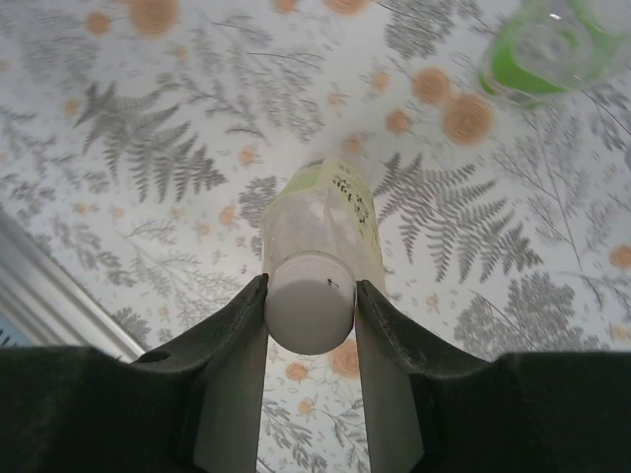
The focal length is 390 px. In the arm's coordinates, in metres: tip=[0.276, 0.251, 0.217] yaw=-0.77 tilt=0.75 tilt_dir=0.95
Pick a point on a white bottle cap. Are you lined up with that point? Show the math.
White bottle cap: pixel (311, 301)
Where the gripper would land, going straight down: (312, 284)
Offset right in the picture ~ 0.003 m
Offset up in the picture ~ 0.000 m
Picture right, in the arm's axes = (cos(yaw), sin(yaw)) = (cos(-0.77), sin(-0.77)) = (0.718, -0.696)
Picture up, in the arm's axes = (-sin(yaw), cos(yaw)) = (0.696, 0.718)
Move = offset right * picture right + offset up * picture up = 0.003 * (0.718, -0.696) + 0.000 * (0.696, 0.718) = (0.002, -0.002) m
Target = tip + move = (0.276, 0.251) + (0.002, -0.002) = (0.278, 0.249) m
Distance to move = sqrt(0.002**2 + (-0.002)**2) = 0.003 m
Lined up (within 0.02 m)? 0.003 < 0.02, so yes
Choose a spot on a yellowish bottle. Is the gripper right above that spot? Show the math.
Yellowish bottle: pixel (330, 211)
Where the gripper would land, going straight down: (312, 284)
Offset right in the picture ~ 0.005 m
Offset up in the picture ~ 0.027 m
Picture right, in the arm's axes = (cos(yaw), sin(yaw)) = (cos(-0.77), sin(-0.77)) = (0.718, -0.696)
Picture up, in the arm's axes = (-sin(yaw), cos(yaw)) = (0.696, 0.718)
Move = offset right * picture right + offset up * picture up = 0.005 * (0.718, -0.696) + 0.027 * (0.696, 0.718) = (0.022, 0.016) m
Target = tip + move = (0.276, 0.251) + (0.022, 0.016) = (0.298, 0.267) m
Distance to move = sqrt(0.022**2 + 0.016**2) = 0.027 m
Lined up (within 0.02 m)? 0.027 >= 0.02, so no
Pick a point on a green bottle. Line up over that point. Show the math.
Green bottle: pixel (552, 50)
Where the gripper would land, going straight down: (312, 284)
Offset right in the picture ~ 0.121 m
Offset up in the picture ~ 0.113 m
Picture right, in the arm's axes = (cos(yaw), sin(yaw)) = (cos(-0.77), sin(-0.77)) = (0.718, -0.696)
Picture up, in the arm's axes = (-sin(yaw), cos(yaw)) = (0.696, 0.718)
Move = offset right * picture right + offset up * picture up = 0.121 * (0.718, -0.696) + 0.113 * (0.696, 0.718) = (0.166, -0.003) m
Target = tip + move = (0.276, 0.251) + (0.166, -0.003) = (0.442, 0.248) m
Distance to move = sqrt(0.166**2 + (-0.003)**2) = 0.166 m
Lined up to begin with (within 0.02 m)? 0.166 >= 0.02, so no
